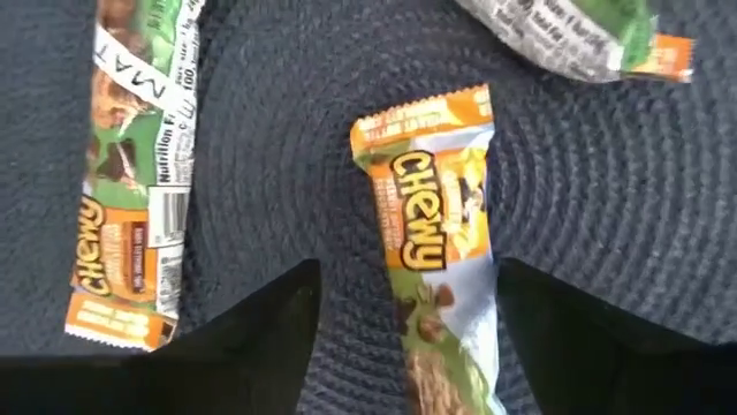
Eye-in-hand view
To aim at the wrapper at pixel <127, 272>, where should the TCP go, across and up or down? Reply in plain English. It needs 9.2 centimetres to the left and 0.8 centimetres down.
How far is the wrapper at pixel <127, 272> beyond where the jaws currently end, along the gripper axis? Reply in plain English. About 1.2 centimetres, forward only.
